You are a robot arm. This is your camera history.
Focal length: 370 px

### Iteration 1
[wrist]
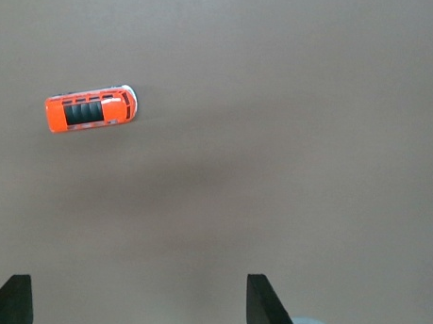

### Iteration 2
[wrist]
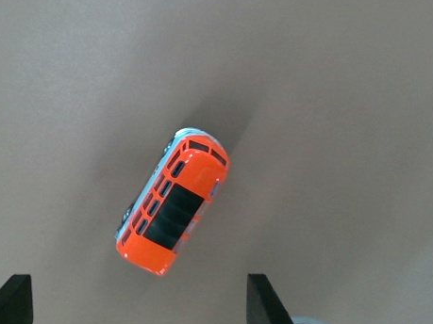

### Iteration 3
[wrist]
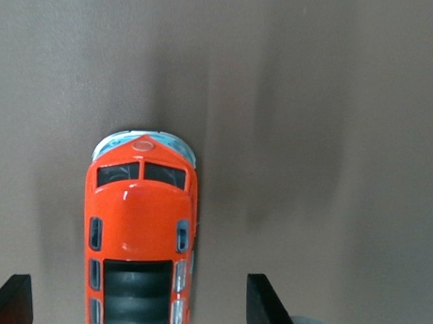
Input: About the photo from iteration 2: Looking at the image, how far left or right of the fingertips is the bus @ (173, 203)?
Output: Right by 18 mm
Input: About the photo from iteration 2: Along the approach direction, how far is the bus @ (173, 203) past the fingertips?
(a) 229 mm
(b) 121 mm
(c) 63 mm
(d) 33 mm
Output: b
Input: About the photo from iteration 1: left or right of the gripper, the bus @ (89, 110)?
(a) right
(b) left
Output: b
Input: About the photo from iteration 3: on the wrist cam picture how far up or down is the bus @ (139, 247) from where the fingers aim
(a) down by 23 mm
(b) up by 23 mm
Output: b
